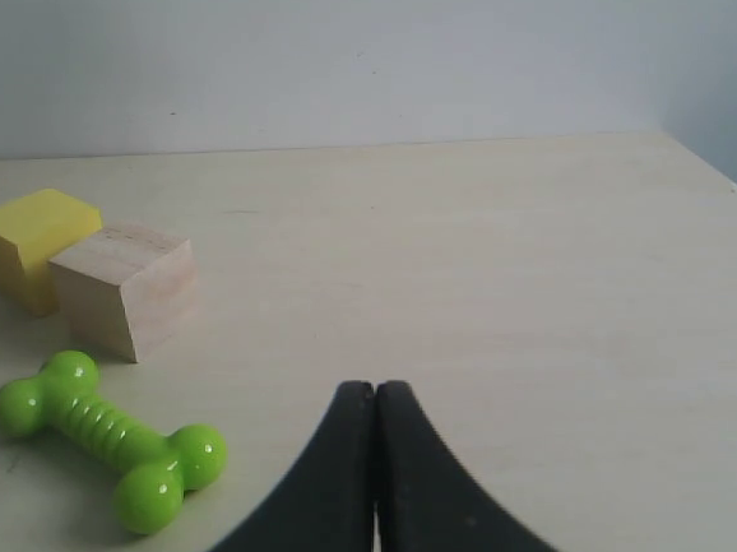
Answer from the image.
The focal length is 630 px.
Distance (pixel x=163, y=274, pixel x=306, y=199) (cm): 21.7
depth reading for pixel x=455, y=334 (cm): 41.9
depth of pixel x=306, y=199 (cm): 58.8
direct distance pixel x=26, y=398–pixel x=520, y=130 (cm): 55.6
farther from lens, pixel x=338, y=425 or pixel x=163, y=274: pixel x=163, y=274
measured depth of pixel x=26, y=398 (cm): 33.5
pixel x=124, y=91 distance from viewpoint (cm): 64.6
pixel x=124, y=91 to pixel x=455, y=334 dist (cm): 44.7
